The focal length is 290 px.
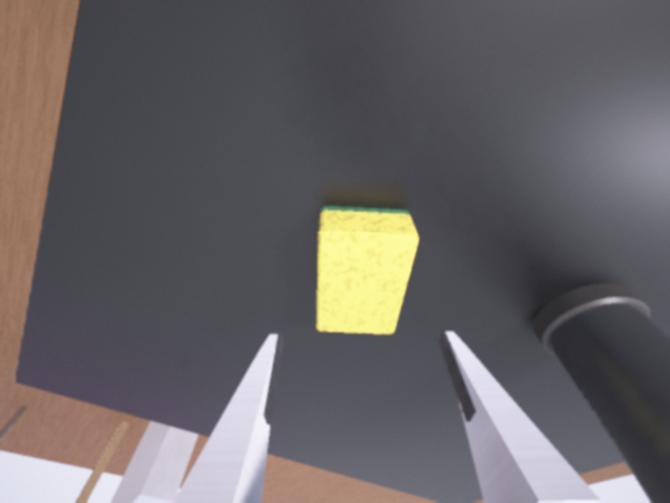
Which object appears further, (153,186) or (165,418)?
(165,418)

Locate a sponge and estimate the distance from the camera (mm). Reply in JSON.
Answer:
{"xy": [363, 267], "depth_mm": 208}

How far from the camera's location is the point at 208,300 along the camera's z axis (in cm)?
28.4

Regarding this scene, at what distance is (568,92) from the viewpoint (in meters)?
0.17

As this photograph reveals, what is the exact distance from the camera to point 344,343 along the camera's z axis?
322 millimetres

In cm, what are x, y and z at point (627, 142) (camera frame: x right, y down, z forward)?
(19.1, -7.1, 19.0)

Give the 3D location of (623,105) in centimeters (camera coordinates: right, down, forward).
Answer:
(17.6, -8.9, 17.7)

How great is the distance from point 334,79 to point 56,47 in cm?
124.1

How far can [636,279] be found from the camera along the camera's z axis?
26.0 cm

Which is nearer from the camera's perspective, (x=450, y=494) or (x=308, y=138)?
(x=308, y=138)

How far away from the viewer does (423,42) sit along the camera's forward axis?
6.31 inches

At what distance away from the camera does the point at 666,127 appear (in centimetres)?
18.4

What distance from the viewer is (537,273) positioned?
0.26 meters

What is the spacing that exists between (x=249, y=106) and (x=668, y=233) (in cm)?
33.0

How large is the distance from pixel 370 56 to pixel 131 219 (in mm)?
211

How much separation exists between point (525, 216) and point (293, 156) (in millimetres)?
181

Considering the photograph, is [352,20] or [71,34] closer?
[352,20]

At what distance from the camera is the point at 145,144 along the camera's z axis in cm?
19.6
